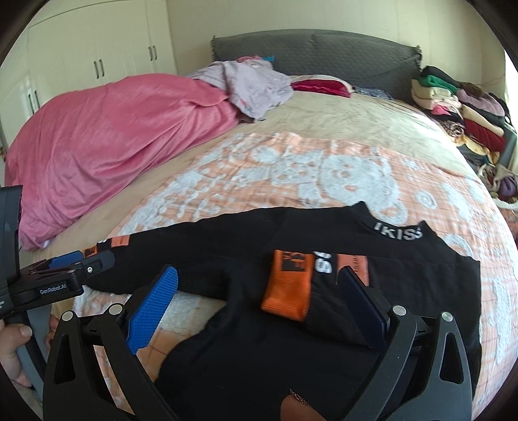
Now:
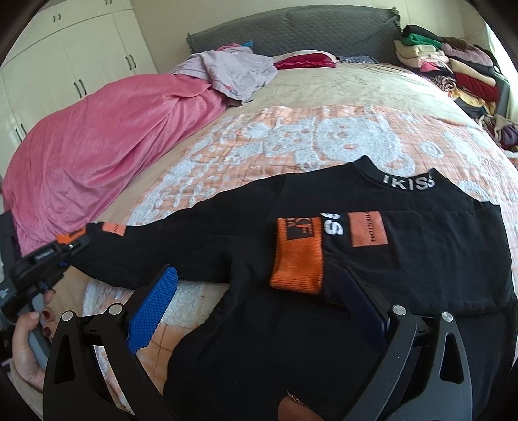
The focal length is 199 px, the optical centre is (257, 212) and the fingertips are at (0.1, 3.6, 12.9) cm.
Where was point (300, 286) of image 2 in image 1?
[287, 313]
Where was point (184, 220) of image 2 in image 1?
[186, 233]
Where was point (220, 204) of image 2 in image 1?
[222, 225]
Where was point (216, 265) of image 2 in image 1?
[213, 282]
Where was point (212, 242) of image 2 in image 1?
[213, 260]
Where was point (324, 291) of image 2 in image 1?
[307, 320]
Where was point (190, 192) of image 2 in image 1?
[195, 206]
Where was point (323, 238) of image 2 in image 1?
[313, 274]
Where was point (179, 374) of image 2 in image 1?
[171, 375]
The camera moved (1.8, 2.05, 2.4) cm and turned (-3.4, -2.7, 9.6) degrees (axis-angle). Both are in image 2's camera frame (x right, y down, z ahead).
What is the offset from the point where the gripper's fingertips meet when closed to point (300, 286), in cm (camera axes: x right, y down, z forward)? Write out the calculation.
Same point in image 1: (287, 313)
Lens distortion: too large to triangulate
Depth ≈ 16.8 cm
Right of the camera ≈ 3.9 cm
Down from the camera ≈ 6.7 cm
From the fingertips = (right, down, depth) - fingertips = (3.9, 6.7, 16.8) - (0.1, 3.6, 12.9) = (3.8, 3.1, 3.9) cm
Between the fingers? no
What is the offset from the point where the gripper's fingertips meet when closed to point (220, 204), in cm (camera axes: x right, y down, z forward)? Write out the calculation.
Same point in image 1: (222, 225)
Lens distortion: small
Corrected for the turn = (222, 225) rotated by (3.4, 2.7, -9.6) degrees = (233, 218)
Shift in y = 218 - 204 = 14 px
Pixels from centre = 218 - 212 = 6 px
Depth = (focal length · move down - pixels from centre · move ahead) / shift = (199 · 2.05 - 6 · 2.4) / 14 = (407.95 - 14.4) / 14 = 393.55 / 14 = 28.1 cm
Right of the camera = (x - centre x) · depth / focal length = (220 - 257) · 28.1 / 199 = -5.2 cm
Down from the camera = (y - centre y) · depth / focal length = (204 - 212) · 28.1 / 199 = -1.1 cm
From the fingertips = (right, down, depth) - fingertips = (-5.2, -1.1, 28.1) - (0.1, 3.6, 12.9) = (-5.3, -4.7, 15.2) cm
Between the fingers? no
